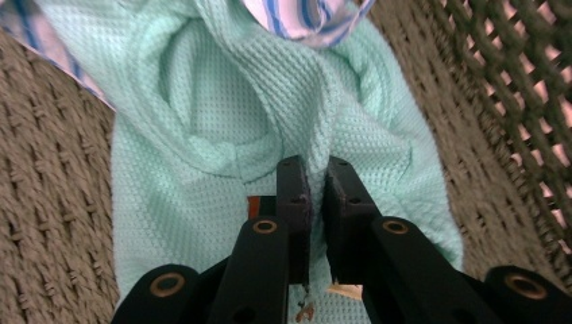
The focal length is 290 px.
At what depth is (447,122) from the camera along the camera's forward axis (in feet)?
0.448

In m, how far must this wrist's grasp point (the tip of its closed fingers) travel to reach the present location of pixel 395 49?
0.079

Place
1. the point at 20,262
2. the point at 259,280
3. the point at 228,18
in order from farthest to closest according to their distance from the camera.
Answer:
the point at 20,262
the point at 228,18
the point at 259,280

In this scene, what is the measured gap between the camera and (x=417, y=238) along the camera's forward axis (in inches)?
2.56

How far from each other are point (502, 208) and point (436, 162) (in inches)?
1.99

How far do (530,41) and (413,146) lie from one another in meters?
0.054

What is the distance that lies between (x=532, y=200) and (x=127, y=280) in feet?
0.558

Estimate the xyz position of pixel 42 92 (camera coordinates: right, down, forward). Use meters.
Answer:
(-0.110, -0.031, 0.131)

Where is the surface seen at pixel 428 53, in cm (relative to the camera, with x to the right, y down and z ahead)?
(7.0, -5.2, 14.1)

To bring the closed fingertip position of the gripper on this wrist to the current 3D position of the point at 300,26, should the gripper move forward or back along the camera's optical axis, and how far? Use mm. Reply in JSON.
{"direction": "back", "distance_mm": 21}

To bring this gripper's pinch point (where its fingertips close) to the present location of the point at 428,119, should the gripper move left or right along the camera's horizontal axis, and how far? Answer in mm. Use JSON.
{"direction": "right", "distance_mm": 57}

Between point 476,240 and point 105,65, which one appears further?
point 476,240

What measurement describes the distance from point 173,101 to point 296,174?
0.178 ft

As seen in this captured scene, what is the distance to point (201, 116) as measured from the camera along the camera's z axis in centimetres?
11.1

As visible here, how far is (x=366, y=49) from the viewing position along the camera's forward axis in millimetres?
129

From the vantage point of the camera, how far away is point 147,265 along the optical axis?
0.319 ft

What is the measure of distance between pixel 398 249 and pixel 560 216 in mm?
111

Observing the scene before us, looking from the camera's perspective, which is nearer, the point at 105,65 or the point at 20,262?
the point at 105,65

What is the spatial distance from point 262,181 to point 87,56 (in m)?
0.073

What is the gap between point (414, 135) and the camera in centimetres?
11.4

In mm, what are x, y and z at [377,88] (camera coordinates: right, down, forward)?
(38, -30, 121)

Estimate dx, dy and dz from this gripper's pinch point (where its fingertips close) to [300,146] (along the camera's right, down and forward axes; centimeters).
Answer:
(-0.5, -1.2, -1.2)

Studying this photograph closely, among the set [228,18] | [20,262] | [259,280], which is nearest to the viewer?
[259,280]

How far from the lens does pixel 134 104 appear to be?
0.325 ft

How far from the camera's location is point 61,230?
12.4 cm

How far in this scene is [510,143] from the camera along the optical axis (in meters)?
0.132
